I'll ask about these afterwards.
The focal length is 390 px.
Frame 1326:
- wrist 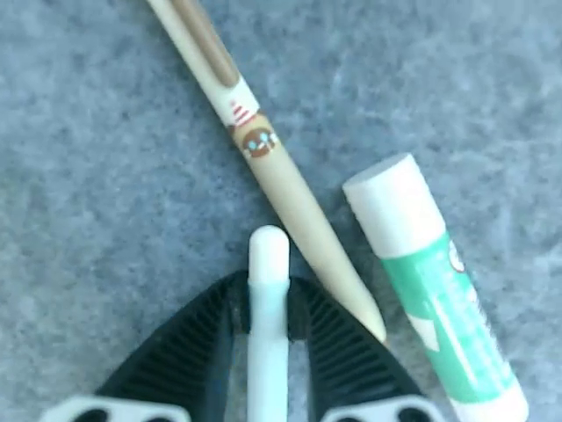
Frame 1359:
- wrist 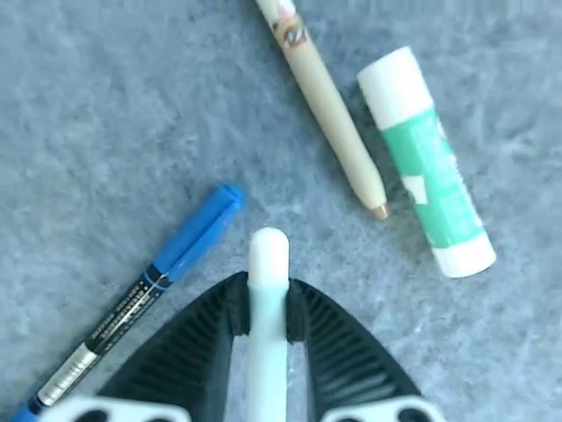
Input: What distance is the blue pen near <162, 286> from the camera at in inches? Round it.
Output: 6in
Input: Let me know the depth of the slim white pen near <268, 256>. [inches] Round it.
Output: 5in
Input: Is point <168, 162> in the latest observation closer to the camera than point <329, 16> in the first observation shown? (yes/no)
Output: No
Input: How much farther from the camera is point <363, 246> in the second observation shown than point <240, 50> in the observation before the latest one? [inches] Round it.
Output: 2in
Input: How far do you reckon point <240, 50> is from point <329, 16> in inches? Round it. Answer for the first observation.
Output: 1in
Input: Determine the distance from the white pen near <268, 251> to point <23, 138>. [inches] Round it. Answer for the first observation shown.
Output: 3in
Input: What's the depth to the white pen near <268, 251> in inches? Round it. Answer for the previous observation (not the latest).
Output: 4in
